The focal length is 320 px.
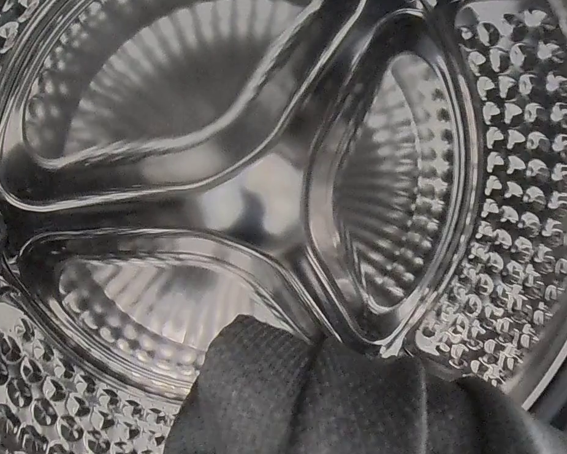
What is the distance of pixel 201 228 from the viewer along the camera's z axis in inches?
11.39

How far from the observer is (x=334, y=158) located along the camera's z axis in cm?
29.5

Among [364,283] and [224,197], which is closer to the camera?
[224,197]

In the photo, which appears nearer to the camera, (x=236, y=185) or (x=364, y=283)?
(x=236, y=185)

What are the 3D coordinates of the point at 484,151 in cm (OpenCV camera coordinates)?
(22.1, -9.4, 31.6)

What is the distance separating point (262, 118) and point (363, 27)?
0.441ft

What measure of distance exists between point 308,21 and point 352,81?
6.9 centimetres

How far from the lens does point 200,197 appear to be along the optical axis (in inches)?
11.01

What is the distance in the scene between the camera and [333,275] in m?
0.33

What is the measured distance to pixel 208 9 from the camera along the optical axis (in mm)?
263

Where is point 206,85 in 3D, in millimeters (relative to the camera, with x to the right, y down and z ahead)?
(-68, -121, 271)

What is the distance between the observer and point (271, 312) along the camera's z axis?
0.34 metres

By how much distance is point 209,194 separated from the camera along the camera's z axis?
28.0 centimetres

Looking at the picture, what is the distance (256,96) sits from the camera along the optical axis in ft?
0.89

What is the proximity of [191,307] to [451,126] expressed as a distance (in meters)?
0.35

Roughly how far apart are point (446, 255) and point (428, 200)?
0.07 m

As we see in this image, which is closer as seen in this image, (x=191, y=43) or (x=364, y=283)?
(x=191, y=43)

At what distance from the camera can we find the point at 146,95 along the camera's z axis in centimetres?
26.9

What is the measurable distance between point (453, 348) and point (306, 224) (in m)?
0.22

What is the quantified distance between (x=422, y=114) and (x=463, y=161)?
0.08 m

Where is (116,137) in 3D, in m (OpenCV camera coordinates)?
(-0.146, -0.081, 0.271)
